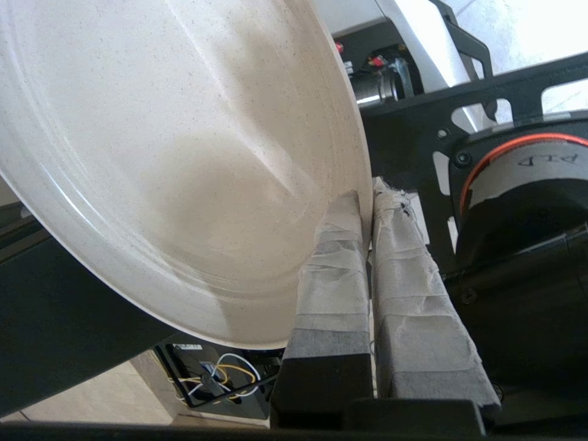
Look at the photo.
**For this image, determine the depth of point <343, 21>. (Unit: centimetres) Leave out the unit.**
79.6

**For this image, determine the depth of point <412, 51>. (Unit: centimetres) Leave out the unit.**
76.3

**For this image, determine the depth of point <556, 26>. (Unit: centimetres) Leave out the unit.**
82.8

